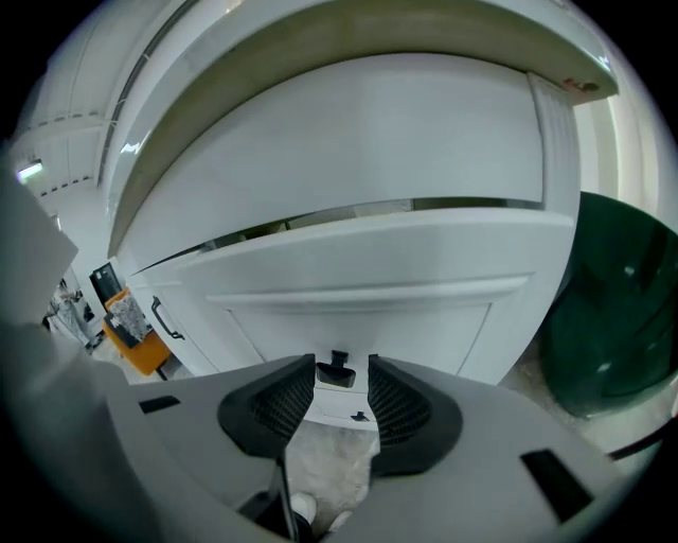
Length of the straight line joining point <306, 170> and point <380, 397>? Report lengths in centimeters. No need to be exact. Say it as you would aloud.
fifteen centimetres
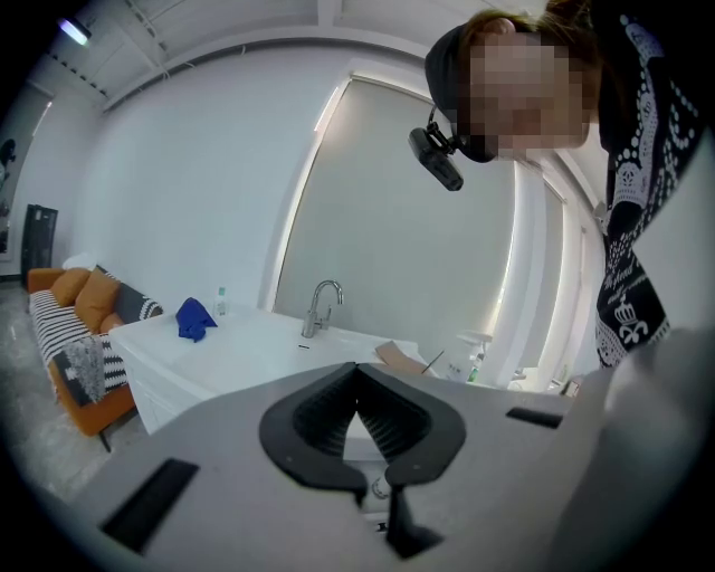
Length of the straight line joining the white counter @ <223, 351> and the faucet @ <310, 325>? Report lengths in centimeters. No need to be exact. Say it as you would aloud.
thirty-three centimetres
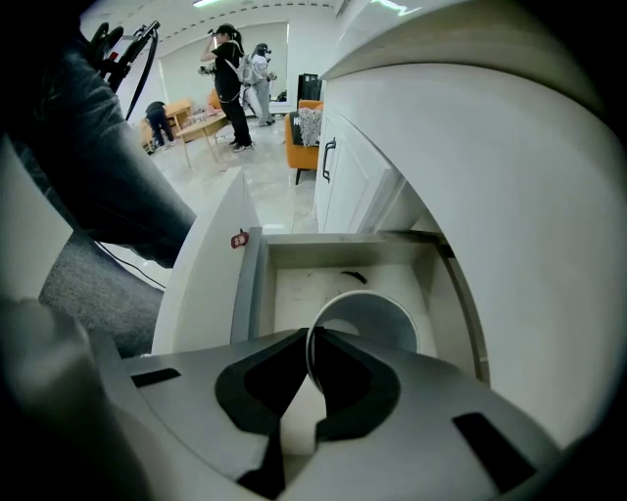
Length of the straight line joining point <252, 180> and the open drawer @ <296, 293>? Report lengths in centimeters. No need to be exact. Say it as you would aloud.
one hundred thirty-seven centimetres
